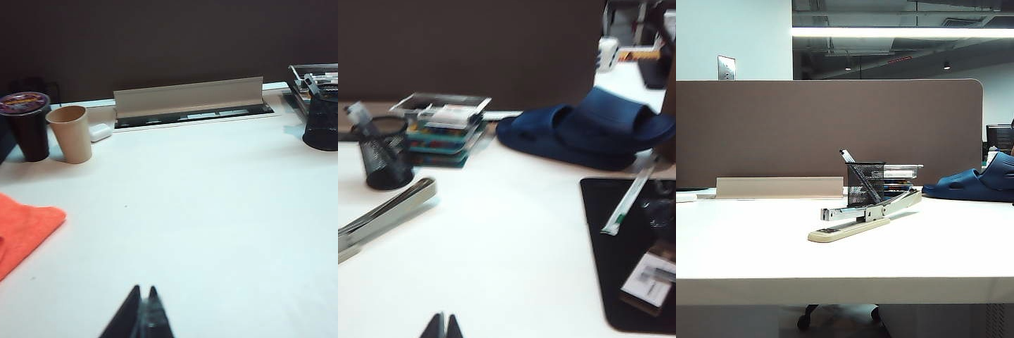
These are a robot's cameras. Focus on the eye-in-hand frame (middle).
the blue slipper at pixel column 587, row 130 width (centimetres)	9.4
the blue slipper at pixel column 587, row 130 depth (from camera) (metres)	0.595
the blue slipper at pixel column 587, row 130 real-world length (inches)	5.6
